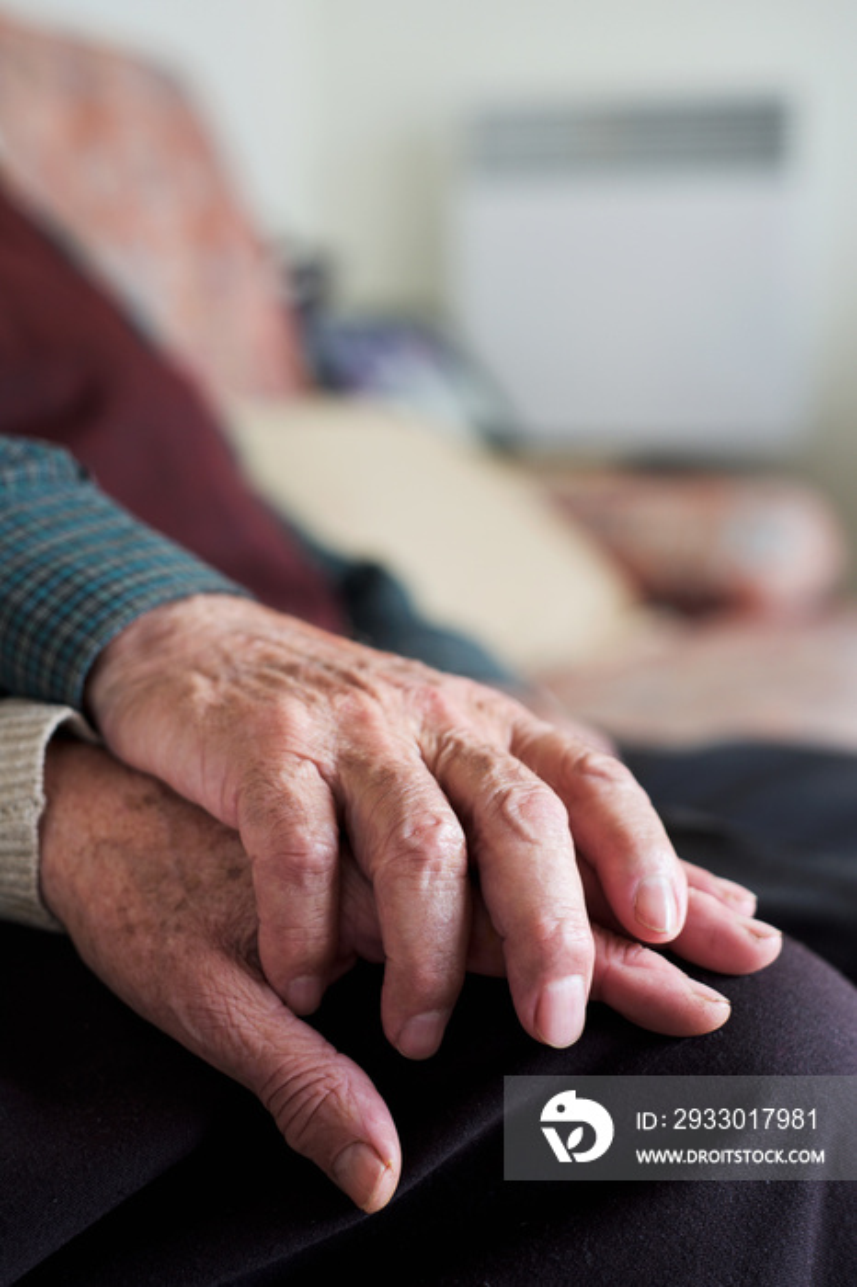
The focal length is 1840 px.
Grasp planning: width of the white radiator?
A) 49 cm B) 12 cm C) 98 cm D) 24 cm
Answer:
A
